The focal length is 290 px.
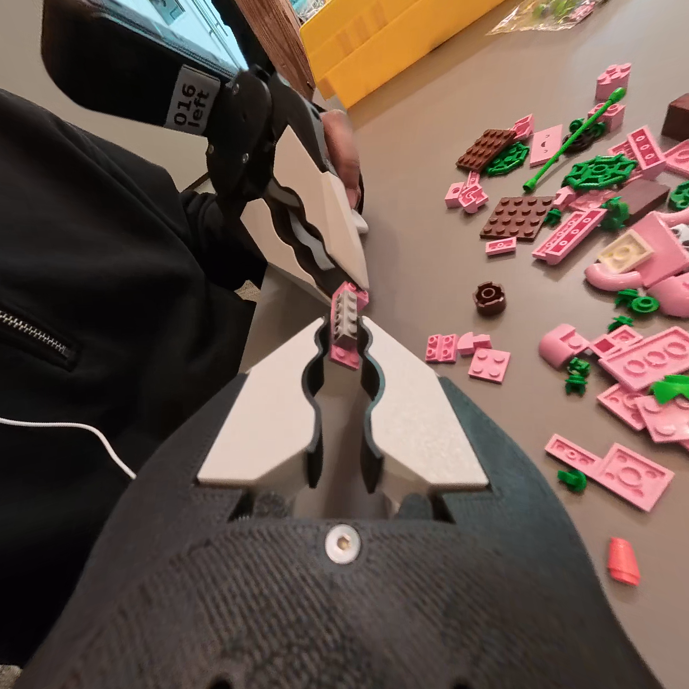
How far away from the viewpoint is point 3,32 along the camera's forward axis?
2.394 meters

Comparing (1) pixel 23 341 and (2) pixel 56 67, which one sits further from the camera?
(1) pixel 23 341

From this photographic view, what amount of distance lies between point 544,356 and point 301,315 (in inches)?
7.08

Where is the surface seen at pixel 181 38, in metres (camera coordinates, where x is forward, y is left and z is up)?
(0.160, 0.091, 0.170)

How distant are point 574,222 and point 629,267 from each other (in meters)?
0.040

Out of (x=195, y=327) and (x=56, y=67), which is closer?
(x=56, y=67)

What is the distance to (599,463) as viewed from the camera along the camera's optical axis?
0.108 metres

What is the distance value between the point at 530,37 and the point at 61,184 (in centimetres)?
42.8

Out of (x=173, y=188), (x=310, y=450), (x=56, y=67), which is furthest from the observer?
(x=173, y=188)

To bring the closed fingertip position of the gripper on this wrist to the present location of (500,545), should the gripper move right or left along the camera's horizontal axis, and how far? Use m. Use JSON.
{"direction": "right", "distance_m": 0.029}

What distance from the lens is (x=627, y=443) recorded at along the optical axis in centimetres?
11.0

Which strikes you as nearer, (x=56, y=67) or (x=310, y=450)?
(x=310, y=450)

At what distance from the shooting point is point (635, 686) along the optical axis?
39 mm

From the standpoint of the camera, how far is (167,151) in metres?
3.325

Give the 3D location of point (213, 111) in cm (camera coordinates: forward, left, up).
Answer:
(19.1, 8.6, 15.4)

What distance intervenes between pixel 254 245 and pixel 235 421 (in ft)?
0.484

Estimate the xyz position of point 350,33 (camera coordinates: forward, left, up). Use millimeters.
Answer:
(350, -7, 377)

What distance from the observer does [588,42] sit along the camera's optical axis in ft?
0.736

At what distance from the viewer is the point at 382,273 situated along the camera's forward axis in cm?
22.4

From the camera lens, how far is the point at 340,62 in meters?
0.376

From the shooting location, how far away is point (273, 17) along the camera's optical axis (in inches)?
52.70

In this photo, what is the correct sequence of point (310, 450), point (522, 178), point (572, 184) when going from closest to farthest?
point (310, 450), point (572, 184), point (522, 178)

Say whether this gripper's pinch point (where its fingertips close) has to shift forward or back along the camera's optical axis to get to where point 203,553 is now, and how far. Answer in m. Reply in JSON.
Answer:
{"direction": "back", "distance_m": 0.104}

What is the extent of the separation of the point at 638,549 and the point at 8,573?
0.910 ft

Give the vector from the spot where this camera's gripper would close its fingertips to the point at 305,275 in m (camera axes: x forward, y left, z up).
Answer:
(0.018, 0.023, 0.026)

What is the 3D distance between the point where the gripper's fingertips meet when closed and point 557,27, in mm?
322

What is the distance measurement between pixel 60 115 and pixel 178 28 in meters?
1.624
